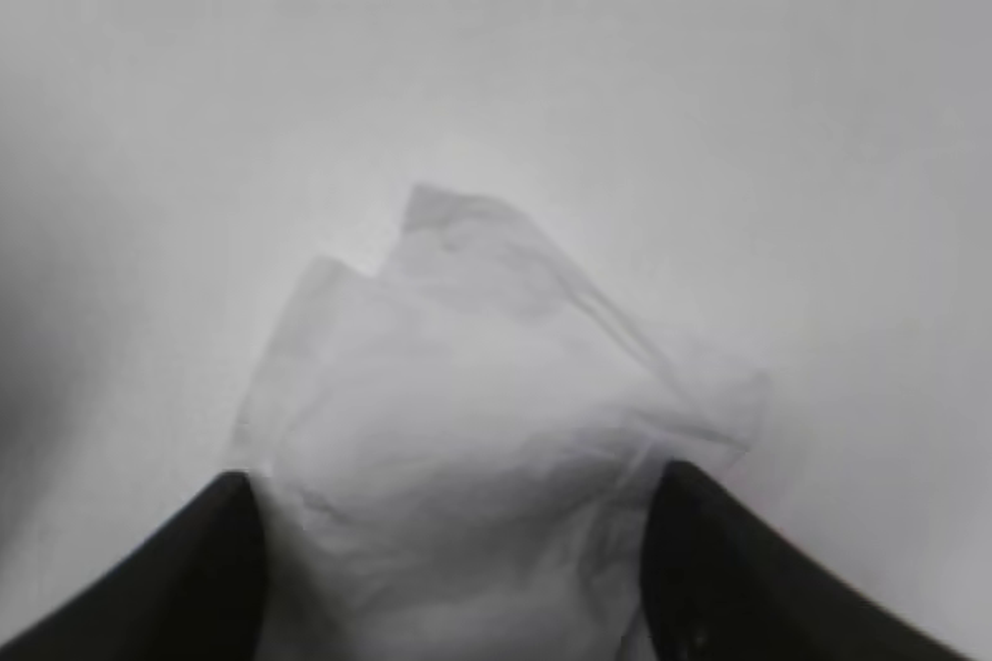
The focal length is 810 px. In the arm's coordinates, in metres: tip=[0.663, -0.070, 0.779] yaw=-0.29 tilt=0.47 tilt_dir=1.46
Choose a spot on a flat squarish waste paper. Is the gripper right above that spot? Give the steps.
Flat squarish waste paper: at (462, 481)
Going straight down, the gripper lands at: (457, 538)
Error right in the picture ≈ 0.002 m
Error up in the picture ≈ 0.009 m
Picture right, in the arm's axes = (cos(yaw), sin(yaw)) = (cos(-0.29), sin(-0.29)) = (0.958, -0.286)
Picture up, in the arm's axes = (-sin(yaw), cos(yaw)) = (0.286, 0.958)
Move = error right × picture right + error up × picture up = 0.002 × (0.958, -0.286) + 0.009 × (0.286, 0.958) = (0.004, 0.008) m
Target = tip + move = (0.663, -0.070) + (0.004, 0.008) = (0.667, -0.062) m
Length of the move = √(0.004² + 0.008²) = 0.009 m
Lined up (within 0.02 m)? 0.009 < 0.02, so yes
